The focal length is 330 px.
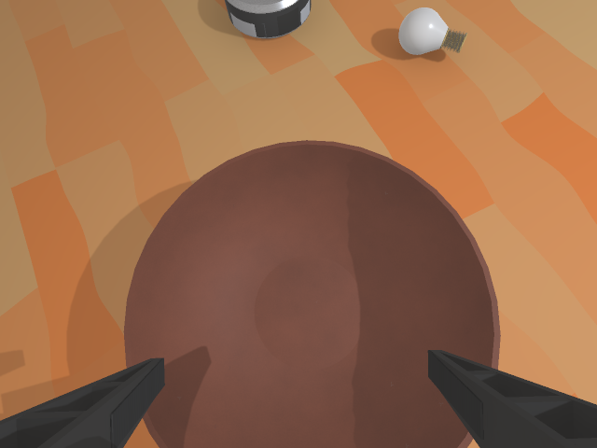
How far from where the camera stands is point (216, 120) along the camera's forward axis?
295 millimetres

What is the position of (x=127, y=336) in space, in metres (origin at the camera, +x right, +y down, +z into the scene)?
(-0.090, 0.059, 0.171)

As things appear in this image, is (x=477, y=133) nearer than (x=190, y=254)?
No

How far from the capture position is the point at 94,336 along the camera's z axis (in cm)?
23.9

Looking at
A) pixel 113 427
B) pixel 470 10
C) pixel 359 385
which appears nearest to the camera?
pixel 113 427

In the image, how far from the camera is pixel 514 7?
0.319 meters

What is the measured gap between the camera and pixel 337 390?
212 mm

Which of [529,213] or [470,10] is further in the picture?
[470,10]

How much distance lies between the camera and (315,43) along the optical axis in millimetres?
319

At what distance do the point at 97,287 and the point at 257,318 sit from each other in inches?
5.06

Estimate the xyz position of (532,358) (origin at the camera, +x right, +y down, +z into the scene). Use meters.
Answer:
(0.156, 0.090, 0.218)

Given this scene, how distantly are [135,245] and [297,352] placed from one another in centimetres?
15.2

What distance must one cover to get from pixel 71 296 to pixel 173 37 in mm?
262

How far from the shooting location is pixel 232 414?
0.632 feet

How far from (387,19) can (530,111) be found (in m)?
0.160

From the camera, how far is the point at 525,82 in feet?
0.952

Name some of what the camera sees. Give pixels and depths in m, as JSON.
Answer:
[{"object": "bowl", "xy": [309, 304], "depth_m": 0.234}, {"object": "bulb", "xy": [427, 33], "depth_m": 0.277}]

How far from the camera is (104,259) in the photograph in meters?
0.258
